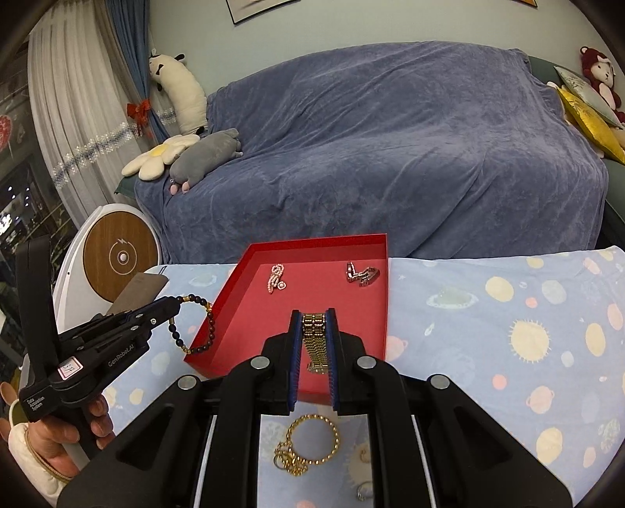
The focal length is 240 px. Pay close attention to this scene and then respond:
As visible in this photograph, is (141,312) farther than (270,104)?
No

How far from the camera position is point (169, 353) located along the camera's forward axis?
1.075ft

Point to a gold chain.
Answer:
(309,446)

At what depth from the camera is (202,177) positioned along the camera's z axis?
3.467ft

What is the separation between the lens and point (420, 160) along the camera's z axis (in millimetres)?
657

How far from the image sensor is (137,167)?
3.300 ft

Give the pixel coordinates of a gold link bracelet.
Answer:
[315, 336]

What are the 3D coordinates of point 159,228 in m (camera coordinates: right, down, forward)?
(-0.810, -0.136, 1.082)

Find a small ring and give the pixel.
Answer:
(365, 491)

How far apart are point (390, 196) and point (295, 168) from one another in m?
0.357

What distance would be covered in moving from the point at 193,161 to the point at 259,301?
969mm

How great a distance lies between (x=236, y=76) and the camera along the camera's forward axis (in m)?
1.246

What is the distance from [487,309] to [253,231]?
33.26 inches

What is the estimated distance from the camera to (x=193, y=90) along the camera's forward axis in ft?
4.274

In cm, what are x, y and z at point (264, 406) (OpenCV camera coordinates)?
(-1.6, 5.0, 6.6)

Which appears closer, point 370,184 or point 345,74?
point 370,184

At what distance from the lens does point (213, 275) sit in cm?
46.2

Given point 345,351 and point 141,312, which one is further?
point 141,312

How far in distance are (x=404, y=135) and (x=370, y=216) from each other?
0.377m

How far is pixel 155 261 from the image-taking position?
1080mm
